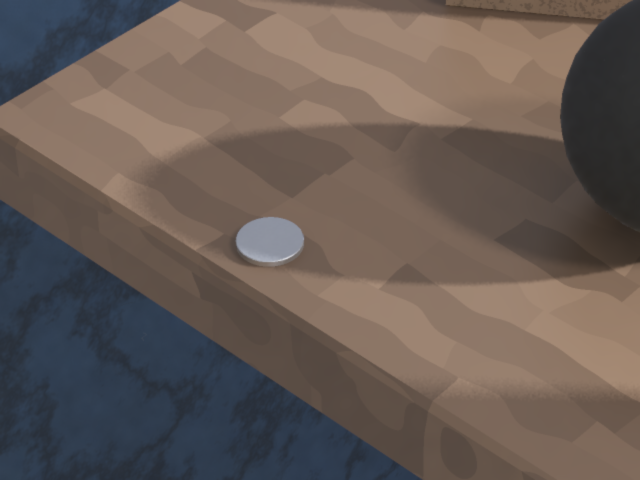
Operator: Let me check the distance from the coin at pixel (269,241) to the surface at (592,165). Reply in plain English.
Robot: I get 89 mm.
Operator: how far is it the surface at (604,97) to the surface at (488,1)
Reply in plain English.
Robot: Approximately 123 mm.
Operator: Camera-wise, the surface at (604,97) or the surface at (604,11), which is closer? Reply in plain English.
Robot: The surface at (604,97), by the look of it.
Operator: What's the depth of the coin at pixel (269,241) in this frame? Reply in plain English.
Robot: Around 504 mm.
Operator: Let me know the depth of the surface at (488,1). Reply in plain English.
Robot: About 586 mm.
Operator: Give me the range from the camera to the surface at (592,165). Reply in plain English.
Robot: The depth is 479 mm.
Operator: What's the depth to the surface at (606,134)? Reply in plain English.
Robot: That's 471 mm.
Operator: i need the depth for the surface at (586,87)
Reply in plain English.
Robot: 477 mm.
